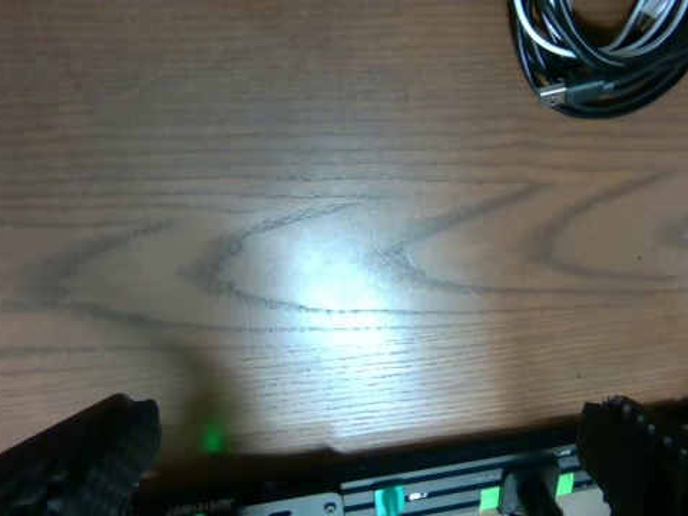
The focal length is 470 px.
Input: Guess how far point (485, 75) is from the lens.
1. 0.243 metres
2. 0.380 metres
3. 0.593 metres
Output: 1.
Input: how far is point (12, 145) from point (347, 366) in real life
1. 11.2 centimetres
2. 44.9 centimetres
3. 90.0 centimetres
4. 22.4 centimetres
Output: 4.
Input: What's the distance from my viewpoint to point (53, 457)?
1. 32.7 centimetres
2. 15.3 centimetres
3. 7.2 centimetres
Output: 3.
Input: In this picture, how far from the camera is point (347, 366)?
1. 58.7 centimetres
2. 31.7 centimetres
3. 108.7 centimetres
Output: 2.
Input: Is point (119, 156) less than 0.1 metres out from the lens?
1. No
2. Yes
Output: 1.
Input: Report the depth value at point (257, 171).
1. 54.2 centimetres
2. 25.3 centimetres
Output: 2.
